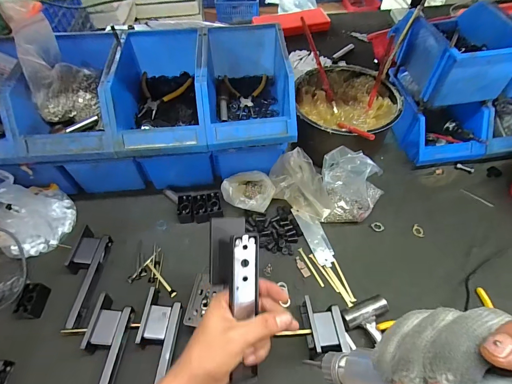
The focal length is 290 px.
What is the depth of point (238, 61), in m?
0.496
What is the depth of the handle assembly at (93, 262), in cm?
52.5
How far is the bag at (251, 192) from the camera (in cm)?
61.8
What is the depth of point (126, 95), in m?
0.493
